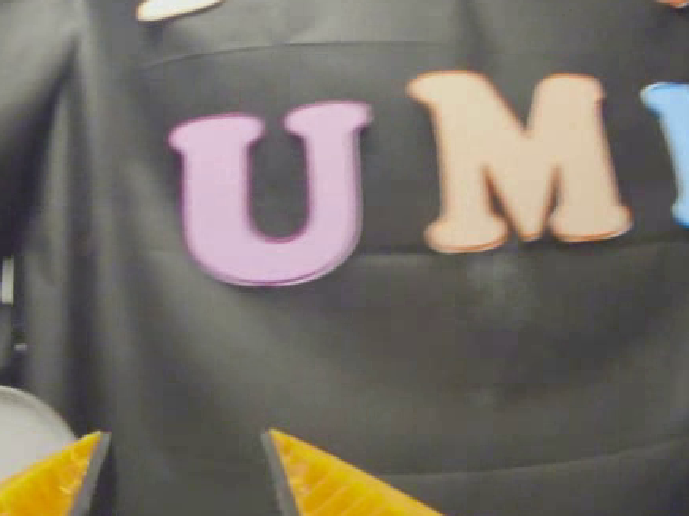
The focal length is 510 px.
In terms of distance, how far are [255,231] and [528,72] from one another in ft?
1.87

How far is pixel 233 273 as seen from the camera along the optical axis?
27.36 inches

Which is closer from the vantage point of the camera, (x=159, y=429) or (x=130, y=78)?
(x=159, y=429)

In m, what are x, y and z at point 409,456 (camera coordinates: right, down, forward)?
(0.102, 0.299, 0.628)

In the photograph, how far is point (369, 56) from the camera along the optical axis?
31.63 inches

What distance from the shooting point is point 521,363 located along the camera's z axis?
0.67 meters

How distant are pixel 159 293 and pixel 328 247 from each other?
24.9 centimetres

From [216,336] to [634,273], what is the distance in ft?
2.10

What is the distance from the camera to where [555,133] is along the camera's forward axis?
2.517 feet

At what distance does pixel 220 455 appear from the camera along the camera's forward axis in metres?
0.62

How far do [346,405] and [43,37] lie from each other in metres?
0.89

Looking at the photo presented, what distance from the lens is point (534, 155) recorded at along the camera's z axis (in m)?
0.76

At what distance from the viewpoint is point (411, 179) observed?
2.427ft

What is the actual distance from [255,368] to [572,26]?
2.992ft

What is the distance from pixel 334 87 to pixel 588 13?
609mm

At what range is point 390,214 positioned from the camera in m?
0.72

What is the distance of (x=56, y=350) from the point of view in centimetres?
60.3

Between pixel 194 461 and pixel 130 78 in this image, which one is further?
pixel 130 78

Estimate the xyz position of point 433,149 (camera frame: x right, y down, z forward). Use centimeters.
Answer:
(14.0, -18.2, 75.4)

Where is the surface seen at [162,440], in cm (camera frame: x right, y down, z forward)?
(-22.8, 29.2, 62.2)

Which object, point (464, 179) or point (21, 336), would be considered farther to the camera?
point (464, 179)
